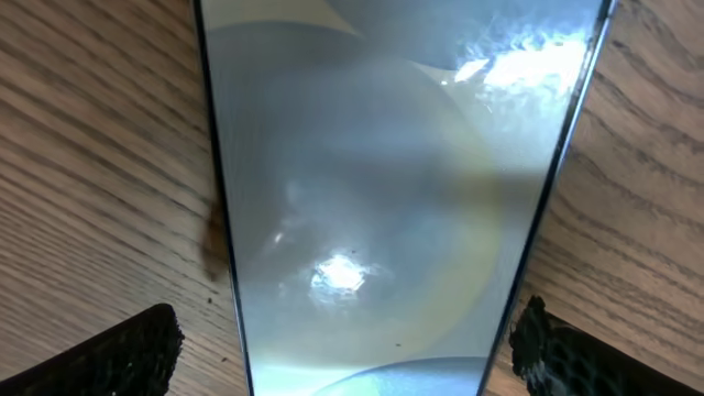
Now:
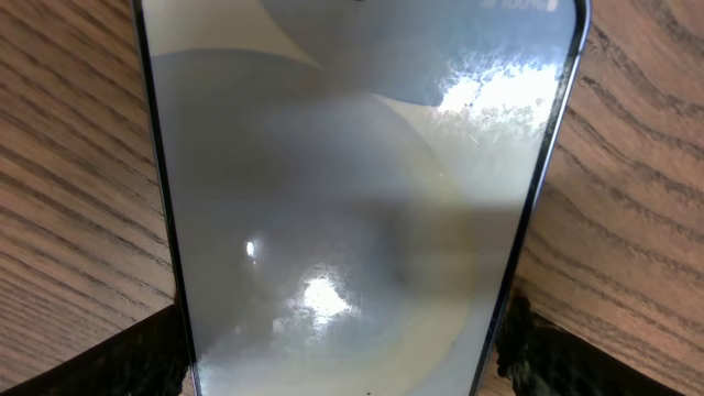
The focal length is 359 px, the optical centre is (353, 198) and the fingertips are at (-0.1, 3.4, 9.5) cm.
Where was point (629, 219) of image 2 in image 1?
[654, 181]
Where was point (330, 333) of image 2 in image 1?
[358, 292]
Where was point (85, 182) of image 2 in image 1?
[142, 148]
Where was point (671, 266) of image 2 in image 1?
[695, 229]
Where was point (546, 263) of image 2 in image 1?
[569, 225]
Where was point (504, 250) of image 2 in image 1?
[525, 225]
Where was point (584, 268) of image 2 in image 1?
[607, 230]
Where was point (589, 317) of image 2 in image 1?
[610, 277]
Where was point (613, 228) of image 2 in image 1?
[637, 190]
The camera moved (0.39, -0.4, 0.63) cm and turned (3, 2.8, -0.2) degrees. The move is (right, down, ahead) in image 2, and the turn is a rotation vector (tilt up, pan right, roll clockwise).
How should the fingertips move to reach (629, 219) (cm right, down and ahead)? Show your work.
Same point in image 1: (654, 181)
Lens distortion: small
Without the rotation = (654, 181) rotated by (-3, -2.8, 0.2) degrees = (625, 201)
Parallax in y = 201 - 219 = -18 px
Pixels from centre = 201 - 198 = 3 px
Depth = (focal length × move down - pixels from centre × move ahead) / parallax = (359 × (-0.4) - 3 × 0.63) / (-18) = (-143.6 - 1.89) / (-18) = -145.49 / (-18) = 8.1 cm
Right of the camera = (x - centre x) × depth / focal length = (629 - 353) × 8.1 / 359 = 6.2 cm
Down from the camera = (y - centre y) × depth / focal length = (219 - 198) × 8.1 / 359 = 0.5 cm
From the fingertips = (right, down, depth) - fingertips = (6.2, 0.5, 8.1) - (-0.1, 3.4, 9.5) = (6.3, -2.9, -1.4) cm
Would closing now pinch that exact spot? no
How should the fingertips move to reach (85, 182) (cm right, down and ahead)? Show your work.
Same point in image 1: (142, 148)
Lens distortion: small
Without the rotation = (142, 148) rotated by (-3, -2.8, 0.2) degrees = (119, 165)
Parallax in x = 119 - 85 = 34 px
Pixels from centre = 119 - 353 = -234 px
Depth = (focal length × move right - pixels from centre × move ahead) / parallax = (359 × 0.39 - (-234) × 0.63) / 34 = (140.01 - (-147.42)) / 34 = 287.43 / 34 = 8.5 cm
Right of the camera = (x - centre x) × depth / focal length = (85 - 353) × 8.5 / 359 = -6.3 cm
Down from the camera = (y - centre y) × depth / focal length = (182 - 198) × 8.5 / 359 = -0.4 cm
From the fingertips = (right, down, depth) - fingertips = (-6.3, -0.4, 8.5) - (-0.1, 3.4, 9.5) = (-6.2, -3.8, -1.0) cm
Would closing now pinch that exact spot? no
